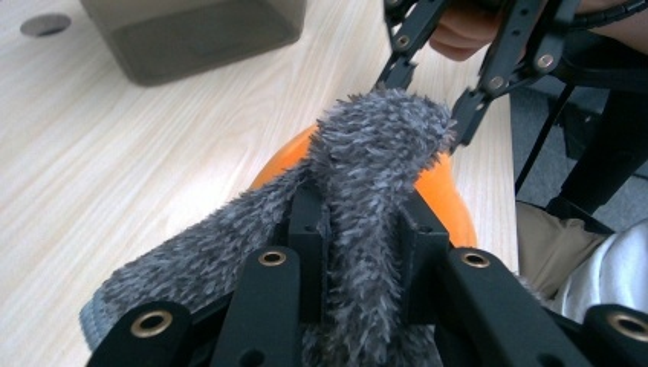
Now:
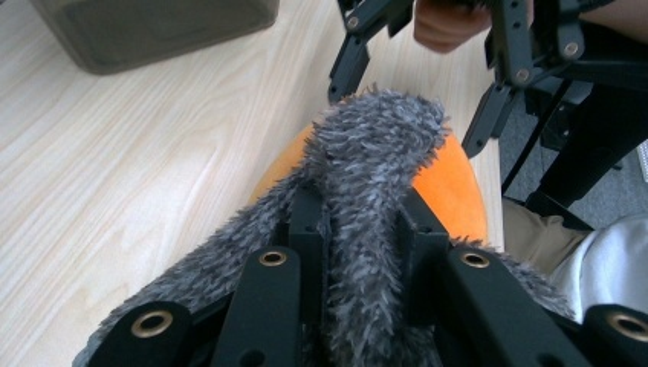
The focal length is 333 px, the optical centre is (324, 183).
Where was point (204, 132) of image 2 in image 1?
[237, 134]
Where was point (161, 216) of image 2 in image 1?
[199, 206]
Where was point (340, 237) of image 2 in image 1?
moved
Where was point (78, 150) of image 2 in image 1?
[129, 150]
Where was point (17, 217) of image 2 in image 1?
[80, 206]
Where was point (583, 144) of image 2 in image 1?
[603, 149]
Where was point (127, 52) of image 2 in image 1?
[171, 66]
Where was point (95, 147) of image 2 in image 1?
[143, 147]
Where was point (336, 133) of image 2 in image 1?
moved
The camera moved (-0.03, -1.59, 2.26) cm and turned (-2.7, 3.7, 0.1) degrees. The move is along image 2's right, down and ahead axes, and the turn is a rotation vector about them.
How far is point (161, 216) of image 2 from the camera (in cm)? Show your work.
Same point in image 1: (199, 206)
Lens distortion: small
With the camera's turn undone = (199, 206) rotated by (2.7, -3.7, -0.1) degrees = (174, 191)
Disparity in y = 191 − 216 = -25 px
Pixels from centre = 191 − 183 = 8 px
Depth = (focal length × move down − pixels from centre × move ahead) ÷ disparity = (333 × (-1.59) − 8 × 2.26) ÷ (-25) = (-529.47 − 18.08) ÷ (-25) = -547.55 ÷ (-25) = 21.9 cm
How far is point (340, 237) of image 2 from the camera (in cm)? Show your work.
Same point in image 1: it moved, so can't triangulate
Depth ≈ 8.2 cm
